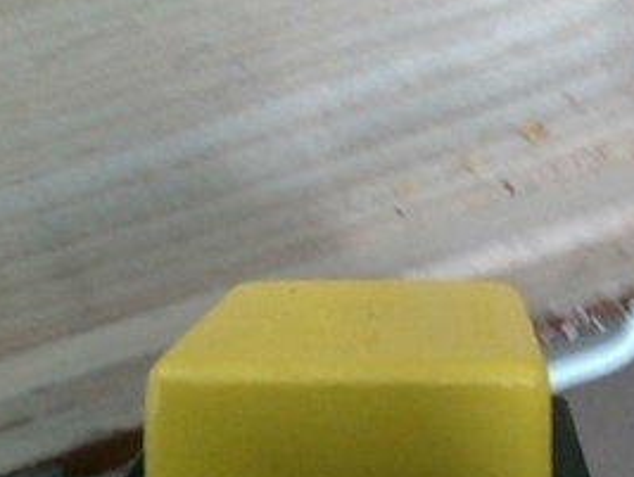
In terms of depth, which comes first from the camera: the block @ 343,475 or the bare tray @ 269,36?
block
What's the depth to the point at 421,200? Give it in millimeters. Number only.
302
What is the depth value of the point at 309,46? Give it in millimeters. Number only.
288
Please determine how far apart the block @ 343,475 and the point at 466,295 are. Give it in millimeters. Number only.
42
